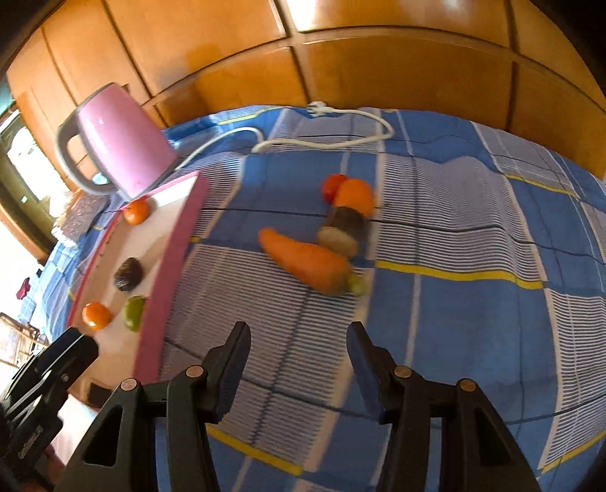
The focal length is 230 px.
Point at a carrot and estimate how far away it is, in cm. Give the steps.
Pixel: (320, 268)
Endpoints: (302, 282), (318, 245)
Size in pixels = √((318 - 302)² + (282 - 245)²) = 40 px
Real size ≈ 2.8 cm
Depth = focal length × real size / size in pixels = 230 × 2.8 / 40 = 16.1 cm
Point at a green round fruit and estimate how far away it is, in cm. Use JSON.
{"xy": [135, 304], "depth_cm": 16.3}
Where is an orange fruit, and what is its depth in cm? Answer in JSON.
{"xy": [137, 210], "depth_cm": 27.7}
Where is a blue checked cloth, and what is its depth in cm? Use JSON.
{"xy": [480, 260], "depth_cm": 14.1}
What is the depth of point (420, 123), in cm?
26.3
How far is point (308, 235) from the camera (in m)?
0.203
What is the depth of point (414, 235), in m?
0.175
